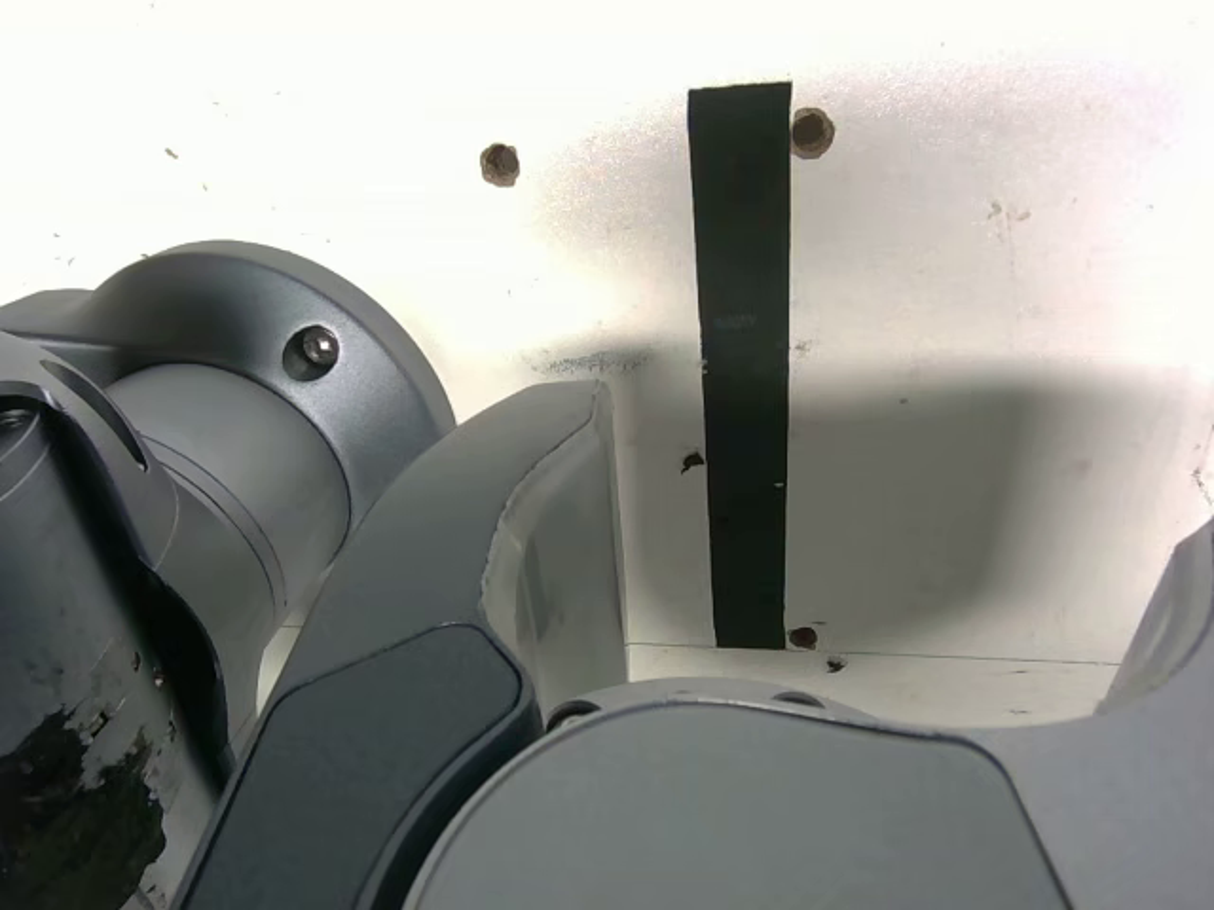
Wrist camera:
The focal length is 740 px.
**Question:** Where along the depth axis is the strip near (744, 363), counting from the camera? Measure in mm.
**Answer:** 173

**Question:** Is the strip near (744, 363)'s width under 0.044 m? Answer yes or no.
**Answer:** yes

